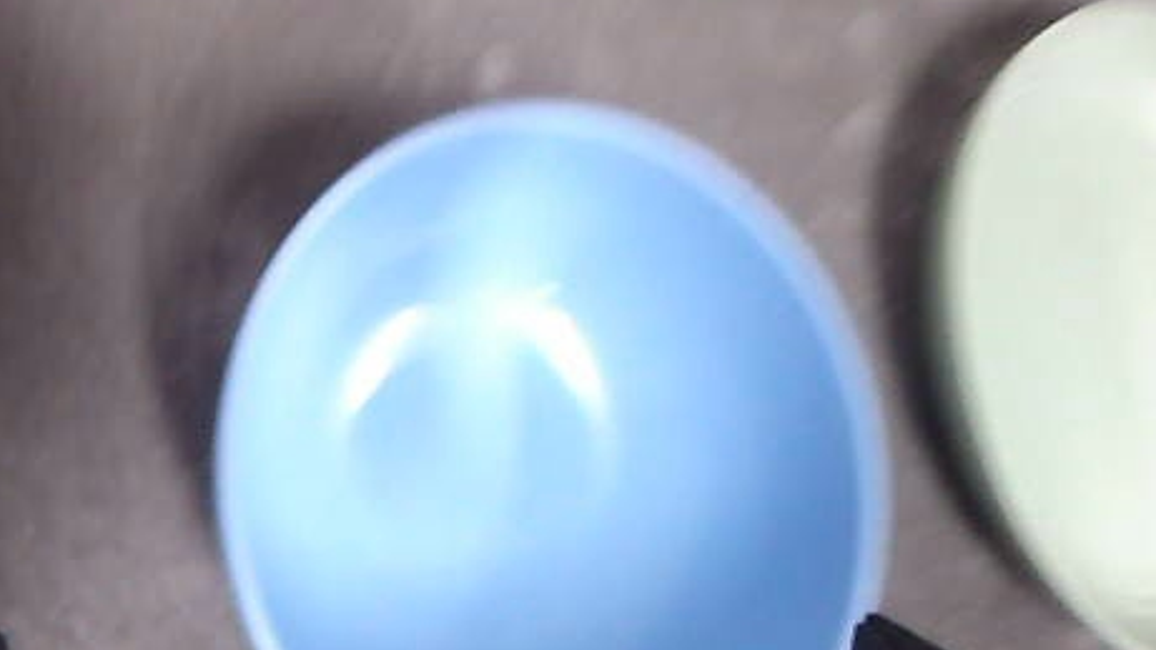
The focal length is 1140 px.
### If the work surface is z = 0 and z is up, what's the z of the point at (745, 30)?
Its height is 0.0 inches.

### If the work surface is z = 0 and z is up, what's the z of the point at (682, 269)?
It's 1.3 inches up.

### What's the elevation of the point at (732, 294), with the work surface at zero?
It's 1.5 inches up.

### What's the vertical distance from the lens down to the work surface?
It's 9.1 inches up.

